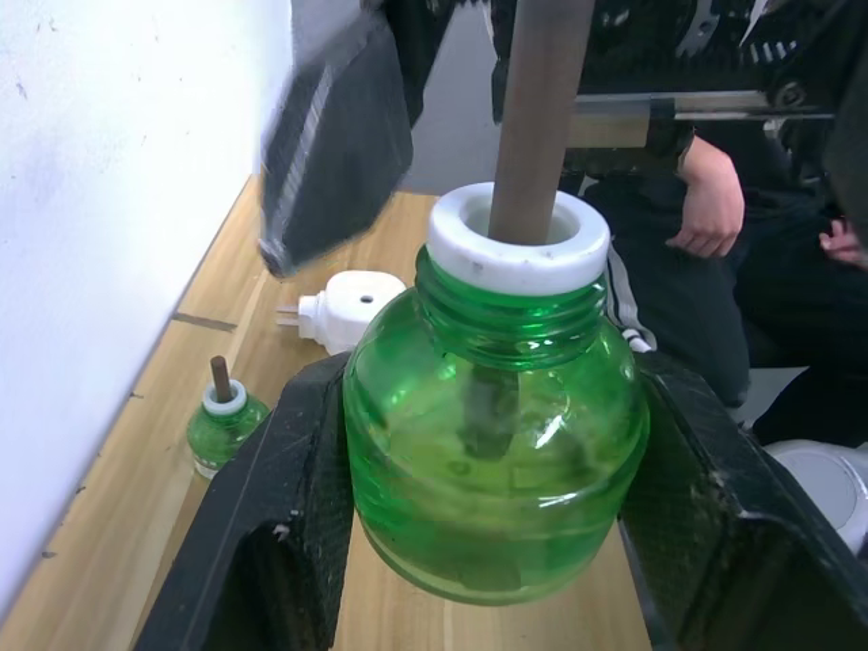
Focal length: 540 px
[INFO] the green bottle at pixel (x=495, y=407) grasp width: 4 cm.
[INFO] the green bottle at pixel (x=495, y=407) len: 6 cm.
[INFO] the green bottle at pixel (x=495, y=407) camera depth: 7 cm.
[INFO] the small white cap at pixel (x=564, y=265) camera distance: 6 cm.
